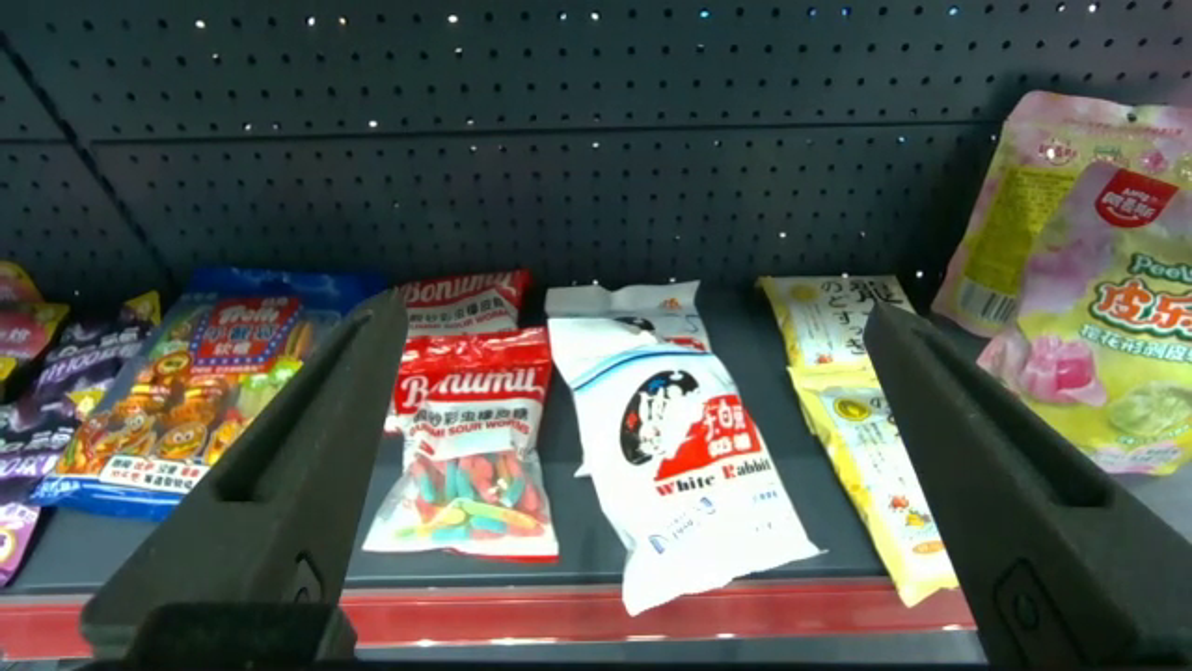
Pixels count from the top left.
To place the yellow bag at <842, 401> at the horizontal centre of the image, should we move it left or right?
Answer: left
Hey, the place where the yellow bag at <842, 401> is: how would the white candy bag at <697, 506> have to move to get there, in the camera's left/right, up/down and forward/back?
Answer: 128 millimetres right / 60 millimetres up / 82 millimetres forward
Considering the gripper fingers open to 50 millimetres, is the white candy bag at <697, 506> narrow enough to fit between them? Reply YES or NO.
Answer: NO
